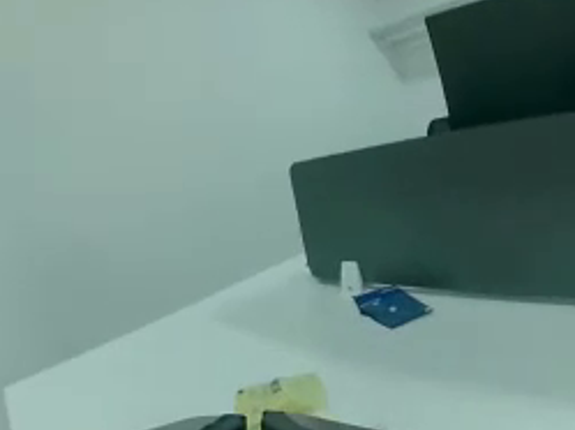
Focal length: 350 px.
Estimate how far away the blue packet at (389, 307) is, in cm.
53.7
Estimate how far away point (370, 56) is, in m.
2.70
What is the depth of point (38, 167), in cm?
110.0
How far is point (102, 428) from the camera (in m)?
0.37
